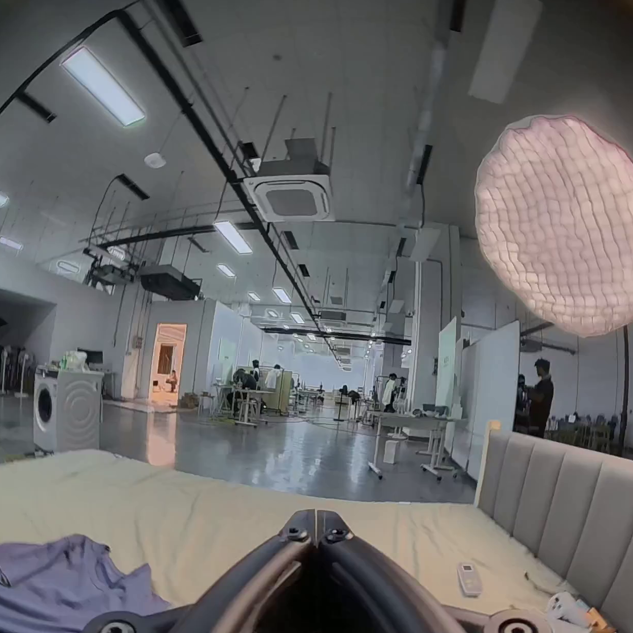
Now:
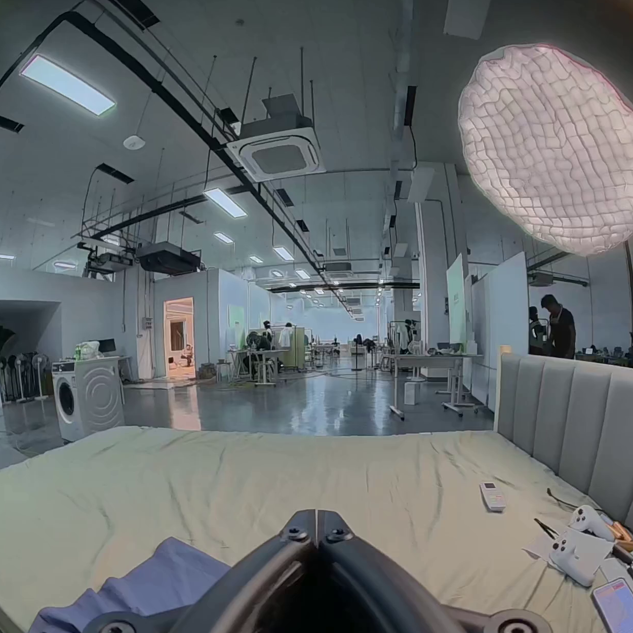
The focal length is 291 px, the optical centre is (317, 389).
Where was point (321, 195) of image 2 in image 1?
[326, 242]
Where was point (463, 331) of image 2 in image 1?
[450, 394]
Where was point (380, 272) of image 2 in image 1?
[373, 325]
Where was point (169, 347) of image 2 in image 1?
[155, 370]
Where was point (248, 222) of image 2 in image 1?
[252, 259]
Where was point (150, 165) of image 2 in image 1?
[166, 186]
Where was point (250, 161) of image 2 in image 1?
[263, 200]
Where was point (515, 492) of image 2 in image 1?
[492, 575]
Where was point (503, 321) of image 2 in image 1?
[491, 388]
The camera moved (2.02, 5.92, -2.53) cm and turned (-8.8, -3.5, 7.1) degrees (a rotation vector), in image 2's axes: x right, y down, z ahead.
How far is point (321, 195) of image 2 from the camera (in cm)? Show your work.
Match in image 1: (326, 242)
Lens distortion: too large to triangulate
Depth ≈ 666.3 cm
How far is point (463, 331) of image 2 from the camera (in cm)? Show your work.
Match in image 1: (450, 394)
Lens distortion: too large to triangulate
Depth ≈ 366.9 cm
